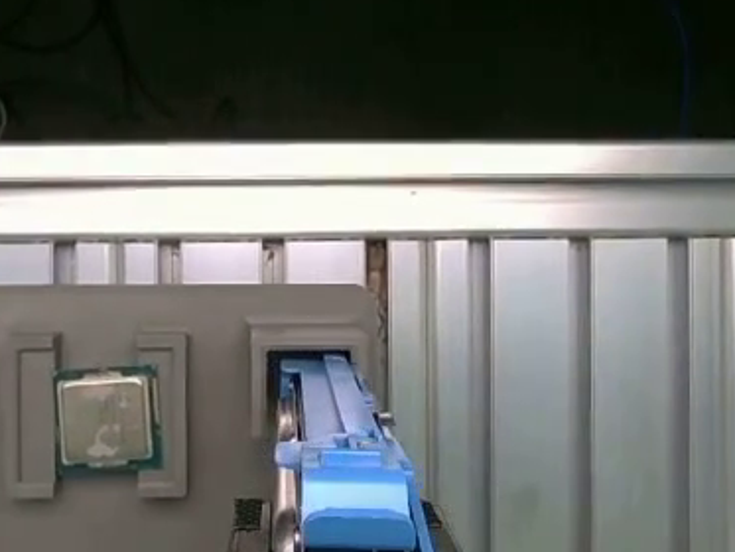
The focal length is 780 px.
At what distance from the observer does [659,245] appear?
1.045 ft

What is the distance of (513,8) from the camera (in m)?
1.154

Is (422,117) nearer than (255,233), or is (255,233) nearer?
(255,233)

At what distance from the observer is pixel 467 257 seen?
30.9 centimetres

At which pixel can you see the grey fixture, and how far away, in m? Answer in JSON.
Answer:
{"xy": [217, 320], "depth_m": 0.288}

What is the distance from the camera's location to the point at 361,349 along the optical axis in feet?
0.916

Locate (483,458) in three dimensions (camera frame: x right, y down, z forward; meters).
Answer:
(0.044, 0.071, 0.313)

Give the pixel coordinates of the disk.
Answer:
(328, 428)

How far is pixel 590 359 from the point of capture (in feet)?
1.039

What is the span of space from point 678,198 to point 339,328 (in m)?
0.147

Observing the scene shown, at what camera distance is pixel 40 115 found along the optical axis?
1073 mm

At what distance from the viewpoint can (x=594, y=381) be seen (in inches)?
12.47

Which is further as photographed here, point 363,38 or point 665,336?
point 363,38

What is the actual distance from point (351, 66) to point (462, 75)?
16.4 centimetres

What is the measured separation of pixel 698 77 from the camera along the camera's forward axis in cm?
119.8

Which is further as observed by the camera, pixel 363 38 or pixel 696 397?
pixel 363 38

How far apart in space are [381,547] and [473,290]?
0.189 m

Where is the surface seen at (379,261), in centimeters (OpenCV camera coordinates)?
(0.4, -0.6, 30.7)

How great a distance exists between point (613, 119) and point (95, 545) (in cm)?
106.7
